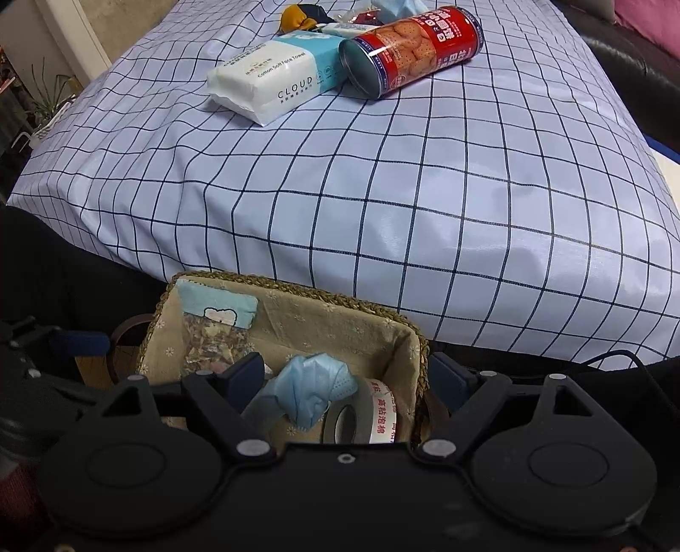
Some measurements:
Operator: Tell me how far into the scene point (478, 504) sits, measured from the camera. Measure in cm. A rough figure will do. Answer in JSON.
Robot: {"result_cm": 4}
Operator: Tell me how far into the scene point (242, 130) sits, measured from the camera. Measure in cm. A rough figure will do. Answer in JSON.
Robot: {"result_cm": 28}
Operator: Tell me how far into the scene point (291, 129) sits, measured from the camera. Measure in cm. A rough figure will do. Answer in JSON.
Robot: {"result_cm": 27}
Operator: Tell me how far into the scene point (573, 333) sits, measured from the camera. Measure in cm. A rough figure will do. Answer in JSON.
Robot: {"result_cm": 21}
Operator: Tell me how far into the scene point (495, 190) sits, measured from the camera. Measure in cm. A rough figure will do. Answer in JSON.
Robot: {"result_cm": 21}
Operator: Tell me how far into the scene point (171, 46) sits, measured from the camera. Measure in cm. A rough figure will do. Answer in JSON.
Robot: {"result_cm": 35}
